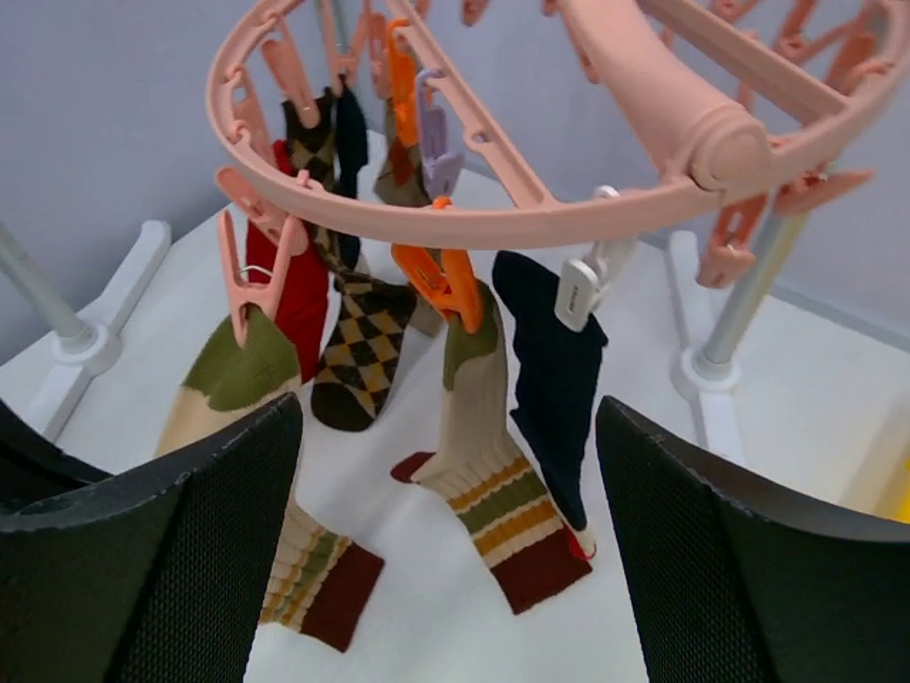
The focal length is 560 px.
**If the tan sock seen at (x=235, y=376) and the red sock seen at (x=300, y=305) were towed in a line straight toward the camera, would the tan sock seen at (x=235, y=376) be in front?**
Yes.

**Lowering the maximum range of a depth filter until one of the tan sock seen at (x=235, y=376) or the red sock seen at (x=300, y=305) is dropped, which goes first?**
The red sock.

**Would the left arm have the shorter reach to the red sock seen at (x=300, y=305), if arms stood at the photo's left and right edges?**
Yes.

